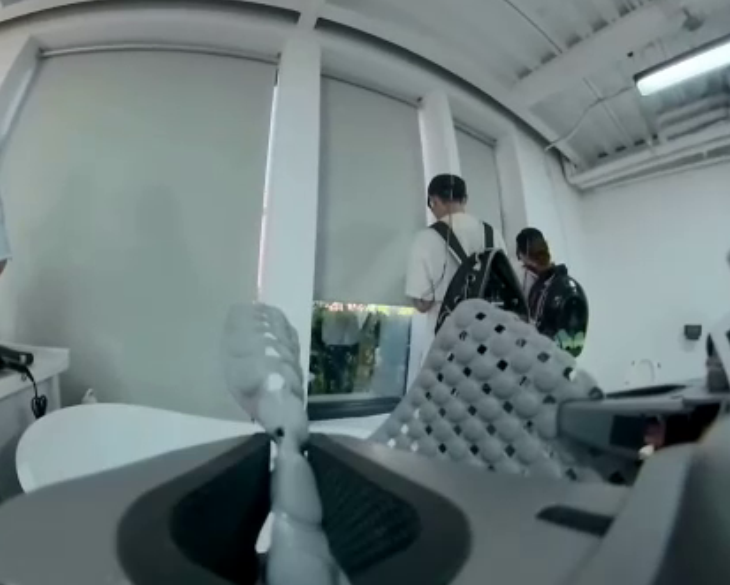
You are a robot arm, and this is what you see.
How far is pixel column 267, row 197 away from the mat at column 486, row 393 in inches? Digits only.
Answer: 47.2
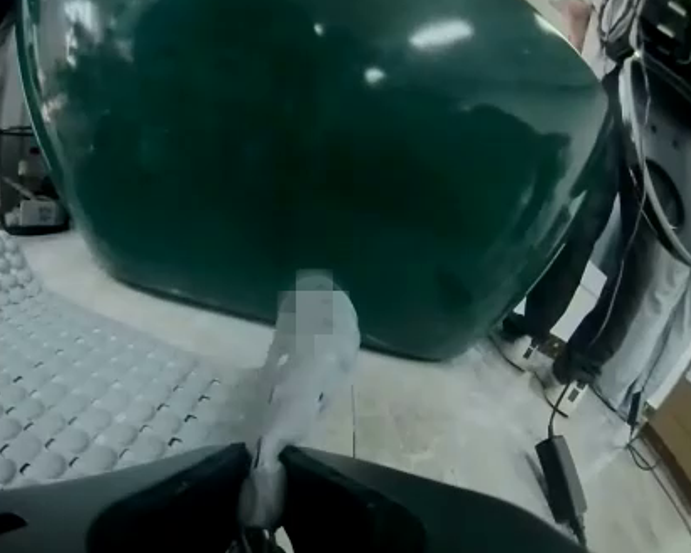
How far is pixel column 89, row 200 away from pixel column 426, row 436 in inches? Digits only.
Answer: 20.4
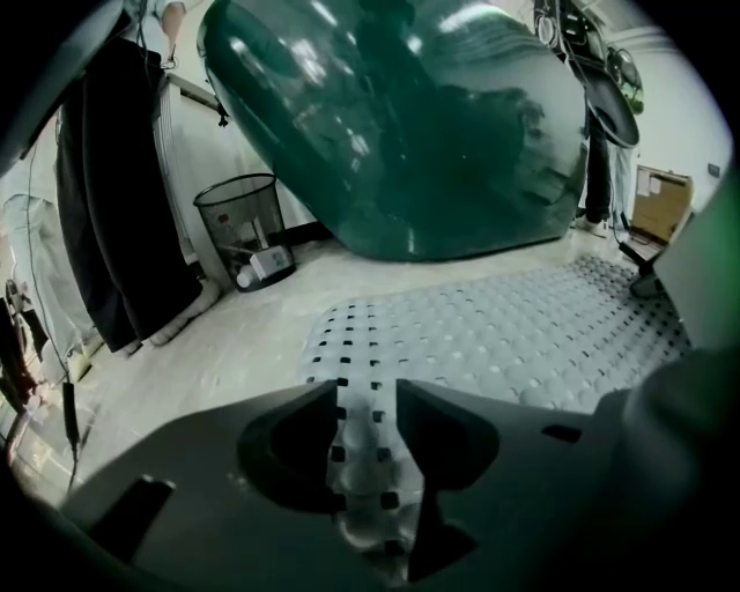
How far is pixel column 471, row 235 away from pixel column 417, row 198 in inches? Digits only.
Answer: 5.1
